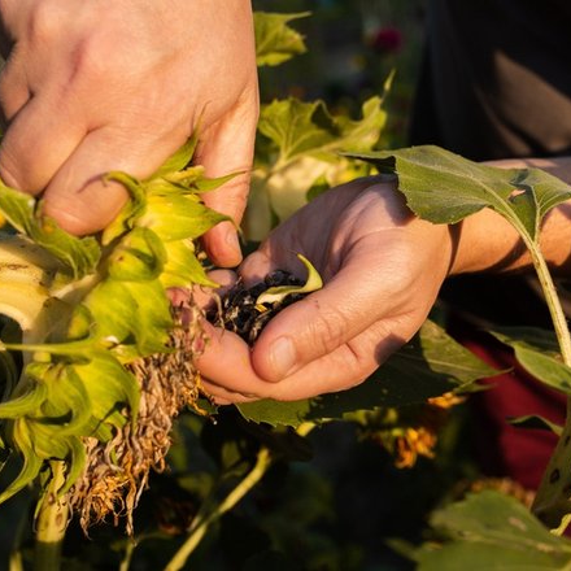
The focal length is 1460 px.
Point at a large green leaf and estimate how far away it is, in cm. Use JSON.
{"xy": [387, 382], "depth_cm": 79.3}
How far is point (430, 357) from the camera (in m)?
0.817
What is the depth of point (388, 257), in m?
0.756
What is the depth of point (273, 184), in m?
0.978
